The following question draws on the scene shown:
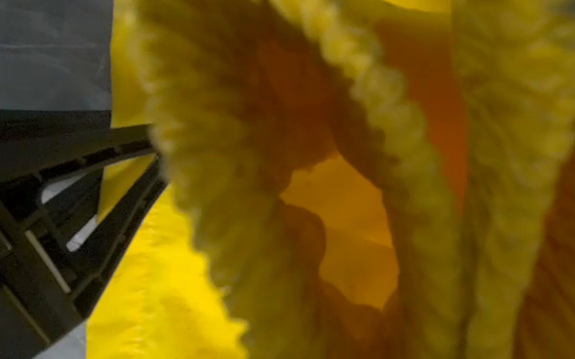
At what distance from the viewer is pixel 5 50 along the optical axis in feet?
0.811

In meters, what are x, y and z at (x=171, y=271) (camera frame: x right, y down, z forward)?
(-0.051, 0.042, 0.241)

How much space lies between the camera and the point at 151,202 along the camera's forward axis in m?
0.212

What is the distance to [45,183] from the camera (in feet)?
0.598

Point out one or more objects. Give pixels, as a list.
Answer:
- ribbed waistband (545, 218)

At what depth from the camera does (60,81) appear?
0.805ft

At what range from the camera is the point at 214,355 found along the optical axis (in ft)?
0.771

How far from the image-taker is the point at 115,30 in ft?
0.738

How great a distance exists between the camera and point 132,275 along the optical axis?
0.240 m

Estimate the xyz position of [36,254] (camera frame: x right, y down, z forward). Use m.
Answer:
(-0.076, 0.023, 0.174)

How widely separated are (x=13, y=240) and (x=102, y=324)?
0.279ft

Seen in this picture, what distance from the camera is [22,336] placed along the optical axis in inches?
6.15
